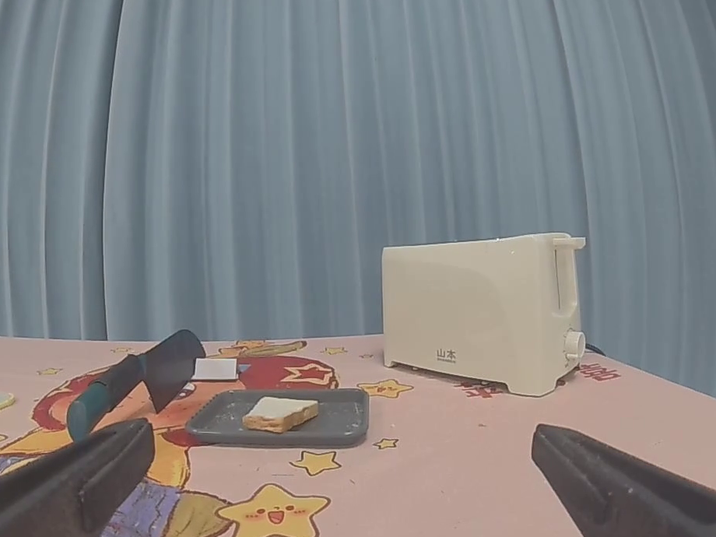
Query: To look directly at the cream toaster @ x=483, y=307, should a person facing the camera head-on turn left or right?
A. right
B. left
Result: B
Query: Suppose the picture is rotated 270 degrees clockwise. Is the cream toaster @ x=483, y=307 then in the top or bottom half?
A. top
B. bottom
Result: A
